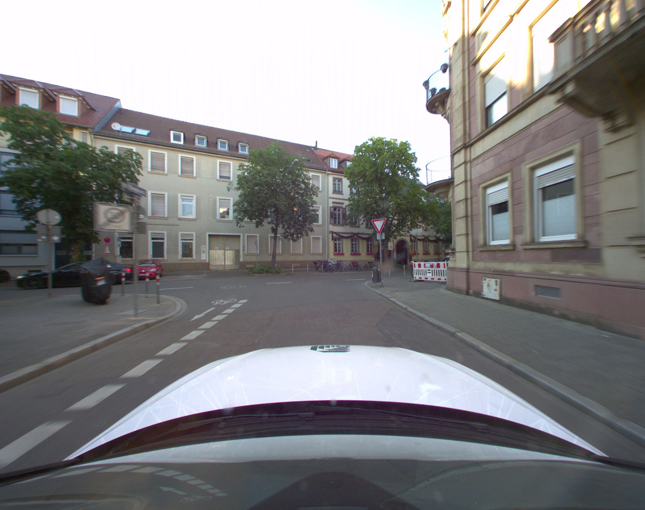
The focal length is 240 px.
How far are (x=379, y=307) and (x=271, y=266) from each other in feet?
58.5

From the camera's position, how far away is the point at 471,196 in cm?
826

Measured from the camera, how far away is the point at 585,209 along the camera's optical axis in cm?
481

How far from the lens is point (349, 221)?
103 ft

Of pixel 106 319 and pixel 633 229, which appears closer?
pixel 633 229

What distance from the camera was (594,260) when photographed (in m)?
4.70

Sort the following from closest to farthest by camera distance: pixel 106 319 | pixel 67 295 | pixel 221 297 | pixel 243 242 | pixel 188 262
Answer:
pixel 106 319, pixel 221 297, pixel 67 295, pixel 188 262, pixel 243 242

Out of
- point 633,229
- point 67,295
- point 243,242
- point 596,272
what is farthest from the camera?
point 243,242

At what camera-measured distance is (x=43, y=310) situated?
22.6ft

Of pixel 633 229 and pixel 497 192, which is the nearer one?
pixel 633 229

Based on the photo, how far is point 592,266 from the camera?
4.65 meters

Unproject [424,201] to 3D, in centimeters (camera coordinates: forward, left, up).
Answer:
(2503, -1012, 531)

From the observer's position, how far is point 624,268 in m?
4.11

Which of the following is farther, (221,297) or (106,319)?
(221,297)

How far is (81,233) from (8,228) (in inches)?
373

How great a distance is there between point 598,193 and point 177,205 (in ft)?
89.0

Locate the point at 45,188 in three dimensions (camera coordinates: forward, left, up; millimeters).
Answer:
(14583, 16984, 3862)

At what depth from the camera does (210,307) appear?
25.0ft

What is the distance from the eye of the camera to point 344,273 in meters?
22.5

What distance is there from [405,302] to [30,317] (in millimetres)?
10184

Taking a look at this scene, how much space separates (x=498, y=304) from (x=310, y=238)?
2354 centimetres

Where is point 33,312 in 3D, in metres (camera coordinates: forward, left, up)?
(6.59, 8.02, -1.58)

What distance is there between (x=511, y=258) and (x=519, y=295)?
40.2 inches
